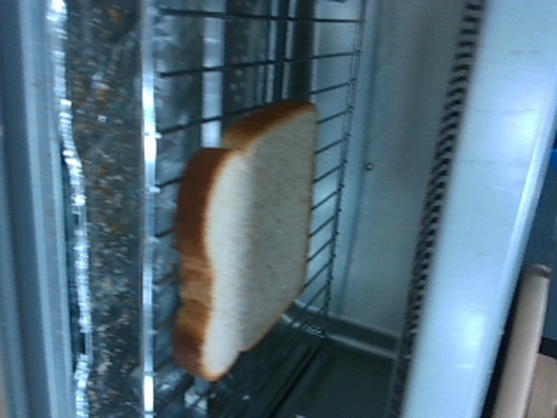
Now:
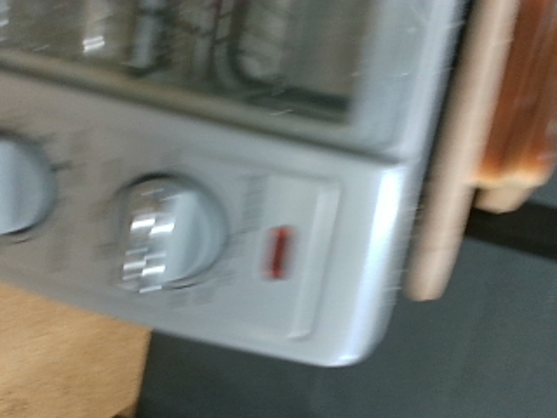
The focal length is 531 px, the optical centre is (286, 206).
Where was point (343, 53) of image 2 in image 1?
out of view
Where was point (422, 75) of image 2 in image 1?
out of view
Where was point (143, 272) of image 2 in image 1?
out of view
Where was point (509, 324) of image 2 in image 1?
out of view
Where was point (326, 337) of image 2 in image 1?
out of view
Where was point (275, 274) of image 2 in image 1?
out of view
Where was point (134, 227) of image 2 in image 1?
out of view
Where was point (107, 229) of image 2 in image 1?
out of view
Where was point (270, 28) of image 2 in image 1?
out of view
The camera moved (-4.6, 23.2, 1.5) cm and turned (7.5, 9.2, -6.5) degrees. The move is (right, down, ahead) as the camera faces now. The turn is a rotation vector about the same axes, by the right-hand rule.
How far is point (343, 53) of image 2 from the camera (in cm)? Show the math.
Match in image 1: out of view, so can't triangulate
Depth ≈ 17.9 cm
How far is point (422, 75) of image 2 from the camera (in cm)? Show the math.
Match in image 1: out of view, so can't triangulate
Depth ≈ 17.8 cm
